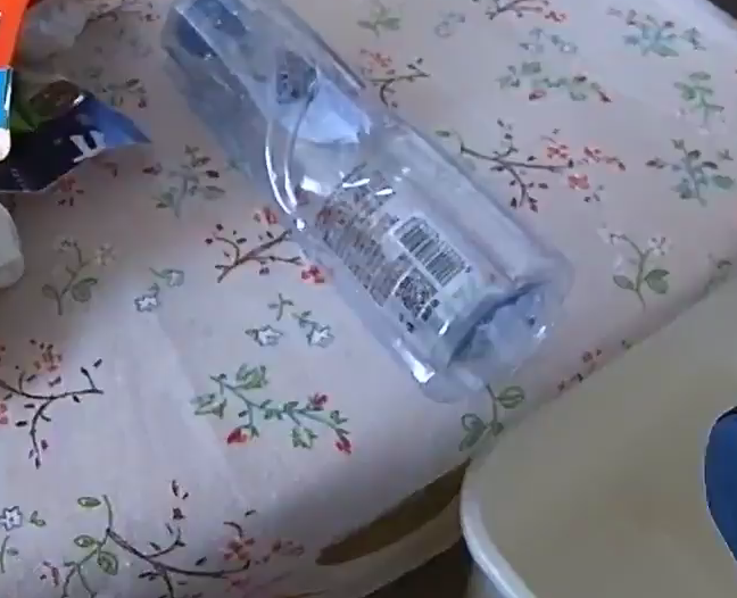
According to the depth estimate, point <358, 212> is 24.6 centimetres from the camera.
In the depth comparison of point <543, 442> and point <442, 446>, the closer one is point <442, 446>.
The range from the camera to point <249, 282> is 29.7 centimetres.
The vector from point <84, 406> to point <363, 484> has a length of 9.7 centimetres.
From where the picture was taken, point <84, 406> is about 26.4 centimetres away.
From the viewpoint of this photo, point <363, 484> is 25.6 centimetres away.
